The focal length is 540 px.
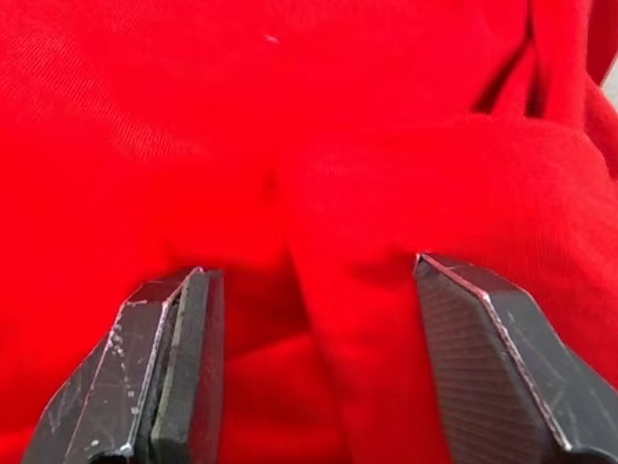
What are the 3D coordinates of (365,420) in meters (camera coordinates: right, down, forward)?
(0.009, 0.032, 0.091)

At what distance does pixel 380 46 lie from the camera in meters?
0.127

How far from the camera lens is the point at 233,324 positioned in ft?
0.321

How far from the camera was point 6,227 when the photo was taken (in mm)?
92

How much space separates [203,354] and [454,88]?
0.287 ft

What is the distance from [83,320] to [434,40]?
10.0 centimetres

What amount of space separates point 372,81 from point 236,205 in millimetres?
45

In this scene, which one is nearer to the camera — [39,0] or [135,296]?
[135,296]

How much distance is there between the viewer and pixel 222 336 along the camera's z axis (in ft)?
0.276

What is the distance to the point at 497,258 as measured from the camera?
9.9 cm

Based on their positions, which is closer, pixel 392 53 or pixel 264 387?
pixel 264 387

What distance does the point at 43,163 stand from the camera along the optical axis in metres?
0.094

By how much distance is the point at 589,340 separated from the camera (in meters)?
0.095

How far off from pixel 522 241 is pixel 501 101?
1.66 inches

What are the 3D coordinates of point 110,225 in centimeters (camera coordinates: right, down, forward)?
(-3.5, -0.1, 9.4)

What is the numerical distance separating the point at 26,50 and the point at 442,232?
3.36 inches

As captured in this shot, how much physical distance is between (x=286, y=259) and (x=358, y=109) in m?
0.039

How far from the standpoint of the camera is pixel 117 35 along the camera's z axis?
108 millimetres

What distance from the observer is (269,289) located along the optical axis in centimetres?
10.0

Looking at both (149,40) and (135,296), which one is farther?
(149,40)

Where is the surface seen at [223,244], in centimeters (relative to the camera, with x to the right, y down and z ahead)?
(-1.6, 0.2, 9.8)
